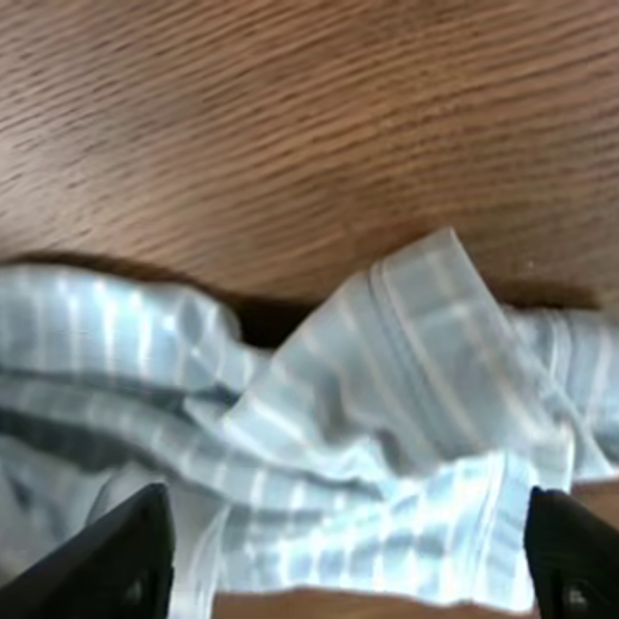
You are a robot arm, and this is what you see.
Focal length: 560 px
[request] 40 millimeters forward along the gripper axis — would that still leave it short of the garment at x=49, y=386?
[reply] Yes
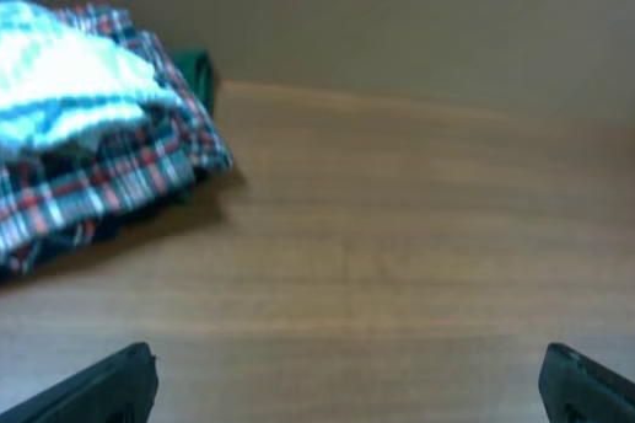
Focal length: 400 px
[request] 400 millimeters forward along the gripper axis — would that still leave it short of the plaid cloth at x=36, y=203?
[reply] No
